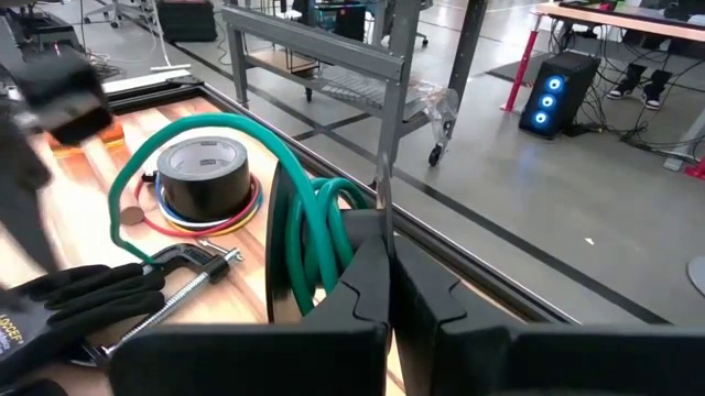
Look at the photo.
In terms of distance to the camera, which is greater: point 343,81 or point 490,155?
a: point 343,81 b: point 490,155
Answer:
b
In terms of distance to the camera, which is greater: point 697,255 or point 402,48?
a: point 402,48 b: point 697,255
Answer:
b
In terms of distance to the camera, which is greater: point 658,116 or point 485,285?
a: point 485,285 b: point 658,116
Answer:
b
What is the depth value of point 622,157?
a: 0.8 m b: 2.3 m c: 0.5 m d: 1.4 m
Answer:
b
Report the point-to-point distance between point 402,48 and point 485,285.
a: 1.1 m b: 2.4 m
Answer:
a
